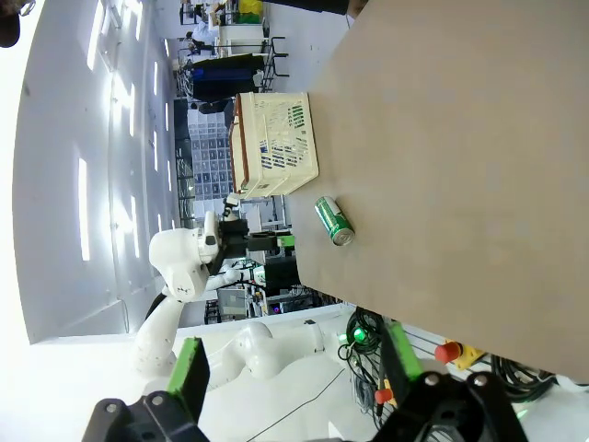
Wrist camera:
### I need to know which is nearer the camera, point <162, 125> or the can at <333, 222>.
The can at <333, 222>.

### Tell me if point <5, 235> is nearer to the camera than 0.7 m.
No.

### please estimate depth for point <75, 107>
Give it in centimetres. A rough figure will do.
Approx. 270 cm.

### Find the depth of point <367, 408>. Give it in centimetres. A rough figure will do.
Approx. 102 cm.

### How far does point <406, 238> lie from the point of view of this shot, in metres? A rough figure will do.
Approx. 0.54 m.

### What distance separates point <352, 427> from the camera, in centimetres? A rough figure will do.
Approx. 108 cm.

